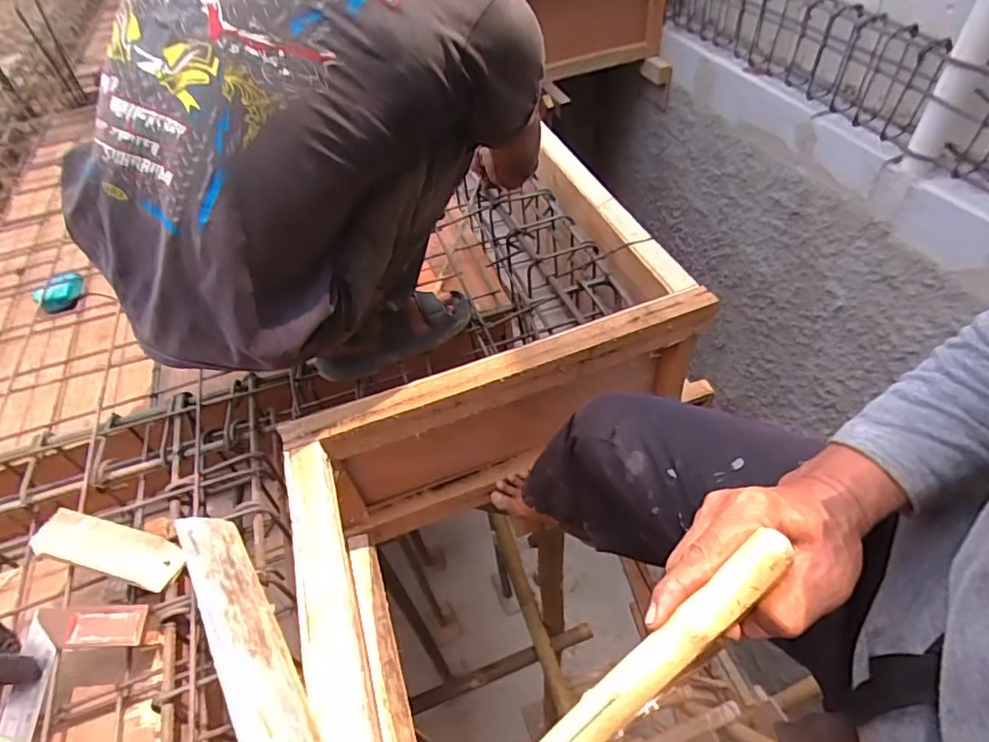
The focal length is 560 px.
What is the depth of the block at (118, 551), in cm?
65.3
